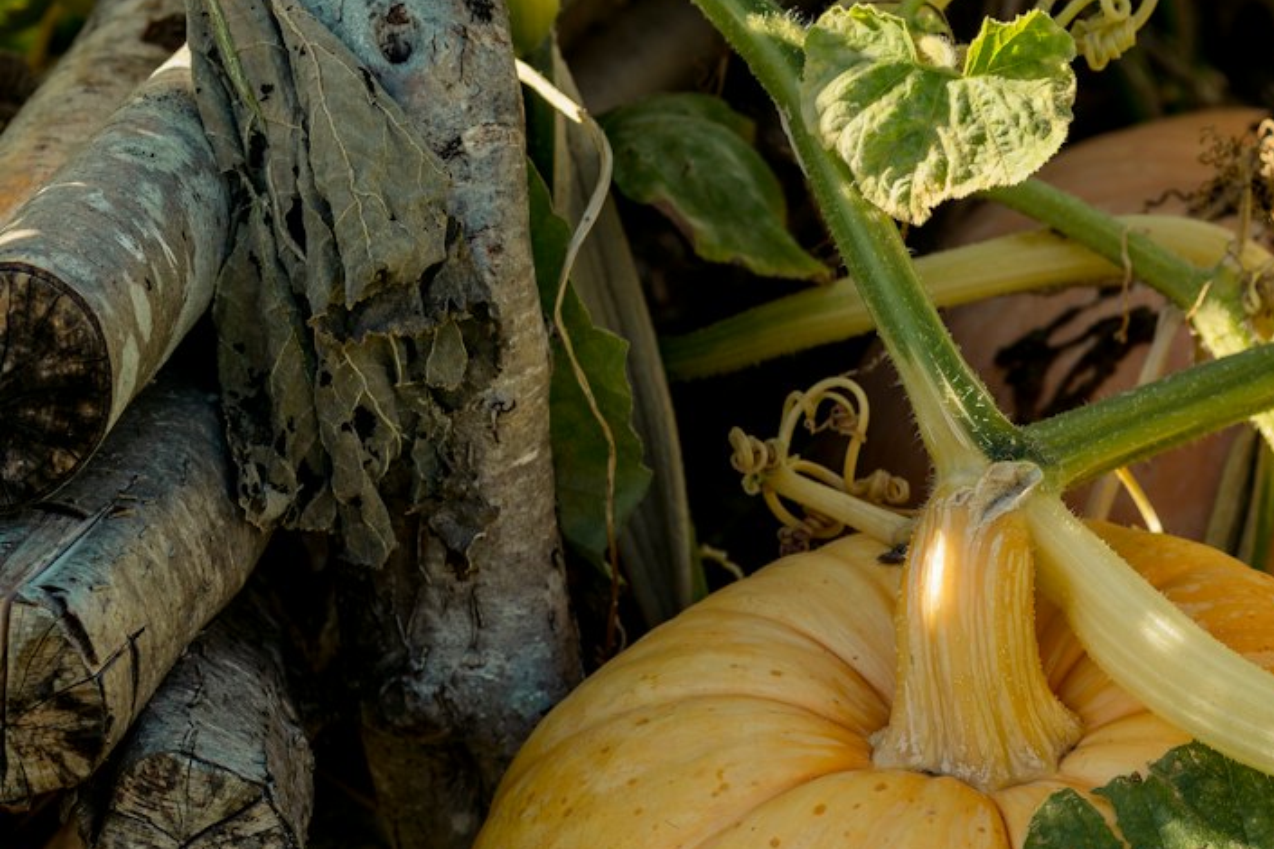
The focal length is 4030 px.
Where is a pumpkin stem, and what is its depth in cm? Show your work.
Location: (973, 642)
Endpoints: (973, 474), (982, 790)
Size in pixels = √((982 − 973)² + (790 − 474)²) = 316 px
Real size ≈ 9.1 cm
Distance = focal length × real size / size in pixels = 4030 × 9.1 / 316 = 116.1 cm
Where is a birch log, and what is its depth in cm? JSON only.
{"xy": [445, 64], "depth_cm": 116.9}
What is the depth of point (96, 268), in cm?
105.2
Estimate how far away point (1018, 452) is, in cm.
114.5
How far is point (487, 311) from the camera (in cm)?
117.6
